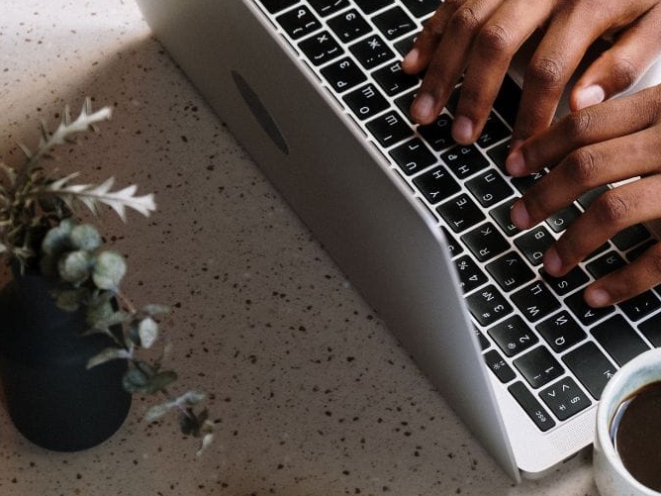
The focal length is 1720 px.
Q1. Which of the black ceramic vase and the laptop keyboard is at the front, depth-wise?
A1. The black ceramic vase

Q2. What distance is the point at <341, 309> from the camera at?
A2. 0.834 metres

Q3. closest to cam between the point at <646, 397> and the point at <367, 45>?
A3. The point at <646, 397>

Q4. what is distance of the point at <529, 167> to the camera
A4. 0.854 metres

